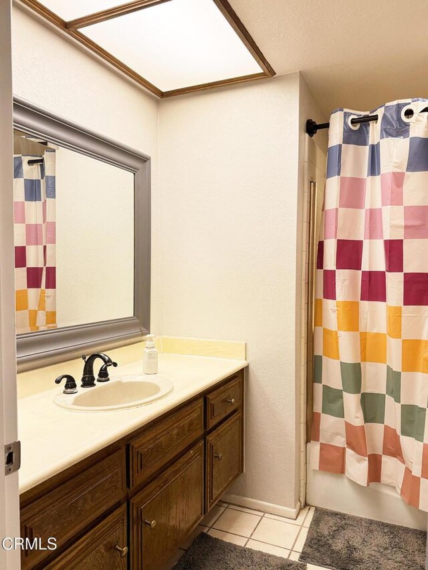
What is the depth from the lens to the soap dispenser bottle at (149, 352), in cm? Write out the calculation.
Edge pixels: (150, 334), (150, 375)
Real size across the view ≈ 19.3 cm
Apparent size = 375 - 334 = 41 px
Focal length ≈ 440 px
Distance from the camera = focal length × real size / apparent size = 440 × 19.3 / 41 = 207.1 cm
